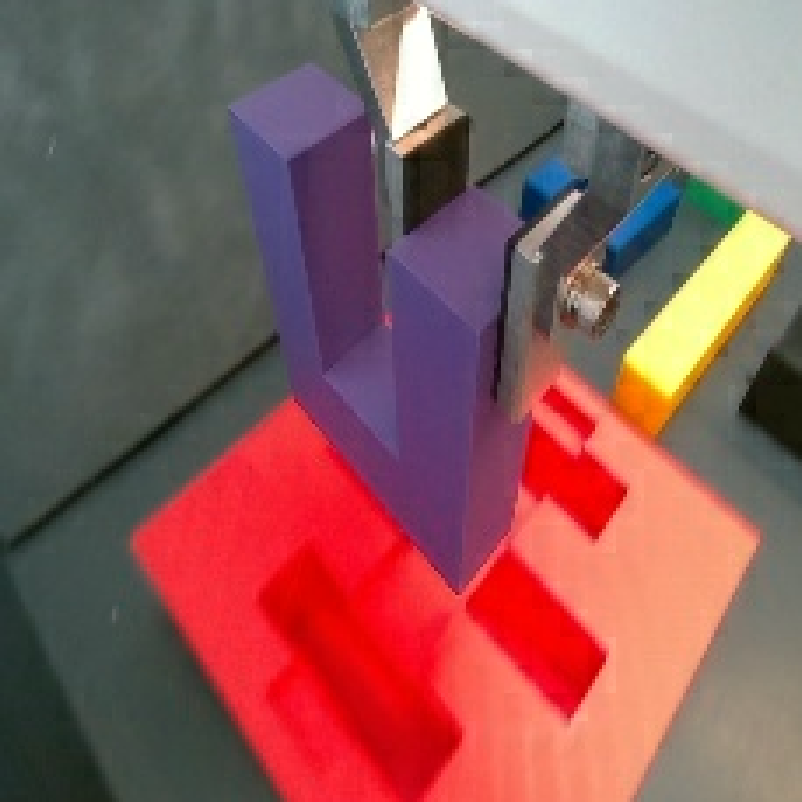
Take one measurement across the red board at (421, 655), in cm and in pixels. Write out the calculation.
Real size ~ 23.3 cm
Endpoints: (273, 782), (659, 452)
Size in pixels = sqrt((659 - 273)**2 + (782 - 452)**2) = 508 px
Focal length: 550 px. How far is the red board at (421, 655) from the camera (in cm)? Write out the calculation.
Distance from the camera = focal length * real size / size in pixels = 550 * 23.3 / 508 = 25.2 cm
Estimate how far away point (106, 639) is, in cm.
30.0
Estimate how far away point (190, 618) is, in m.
0.25
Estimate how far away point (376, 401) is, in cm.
20.8
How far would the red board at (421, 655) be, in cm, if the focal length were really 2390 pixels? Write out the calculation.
Distance from the camera = focal length * real size / size in pixels = 2390 * 23.3 / 508 = 109.6 cm
